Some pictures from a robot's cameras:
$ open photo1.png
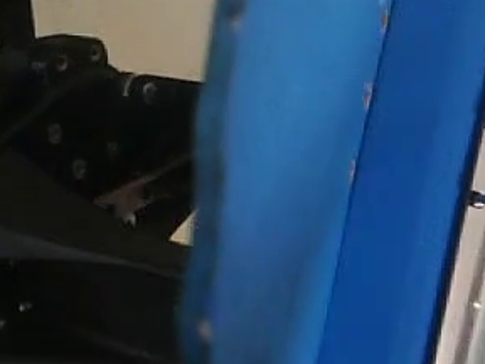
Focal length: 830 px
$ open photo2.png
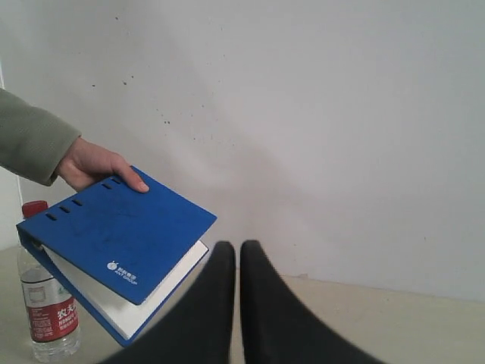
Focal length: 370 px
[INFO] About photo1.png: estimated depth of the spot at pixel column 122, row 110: 246 mm
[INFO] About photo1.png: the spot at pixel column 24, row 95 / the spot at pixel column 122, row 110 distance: 28 mm
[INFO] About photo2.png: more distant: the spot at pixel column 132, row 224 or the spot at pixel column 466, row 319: the spot at pixel column 466, row 319
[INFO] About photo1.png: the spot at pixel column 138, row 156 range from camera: 248 mm
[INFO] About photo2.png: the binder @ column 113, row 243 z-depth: 351 mm
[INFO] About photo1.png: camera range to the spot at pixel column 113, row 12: 632 mm
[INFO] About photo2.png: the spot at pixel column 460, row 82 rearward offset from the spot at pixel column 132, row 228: 206 mm
